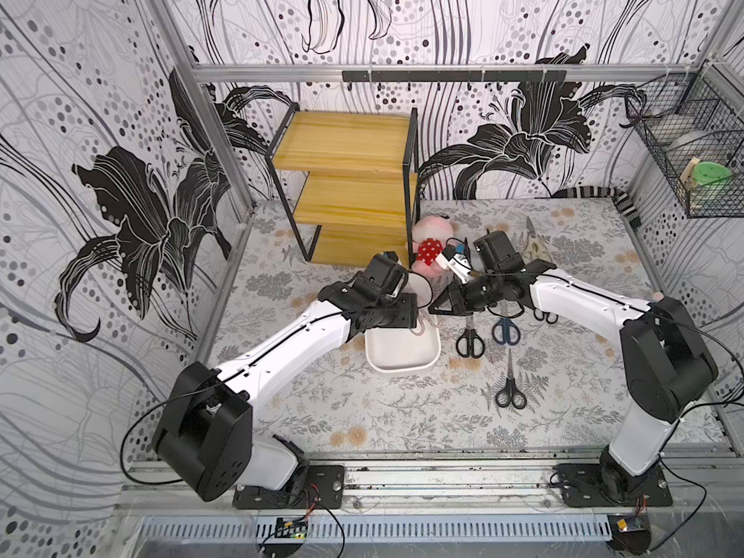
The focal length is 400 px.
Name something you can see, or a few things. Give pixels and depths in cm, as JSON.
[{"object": "medium black handled scissors", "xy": [510, 394], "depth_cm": 85.8}, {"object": "aluminium base rail", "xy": [420, 482], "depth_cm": 76.7}, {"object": "white vented cable duct", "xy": [516, 528], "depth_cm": 71.0}, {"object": "green lid in basket", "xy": [705, 172], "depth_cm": 81.2}, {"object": "black yellow connector box", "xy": [631, 534], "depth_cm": 72.5}, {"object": "black hook rail", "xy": [348, 75], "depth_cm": 92.1}]
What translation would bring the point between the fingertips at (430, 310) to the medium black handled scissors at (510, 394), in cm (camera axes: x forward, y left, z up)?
0.6, -17.2, -18.2
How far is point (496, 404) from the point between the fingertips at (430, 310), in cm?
24.4
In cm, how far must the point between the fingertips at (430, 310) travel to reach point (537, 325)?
29.2
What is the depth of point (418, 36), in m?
0.898
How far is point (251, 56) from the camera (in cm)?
92.1
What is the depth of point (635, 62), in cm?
94.6
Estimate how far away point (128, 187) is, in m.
0.761
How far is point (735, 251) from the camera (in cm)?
86.2
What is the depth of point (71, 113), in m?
0.633
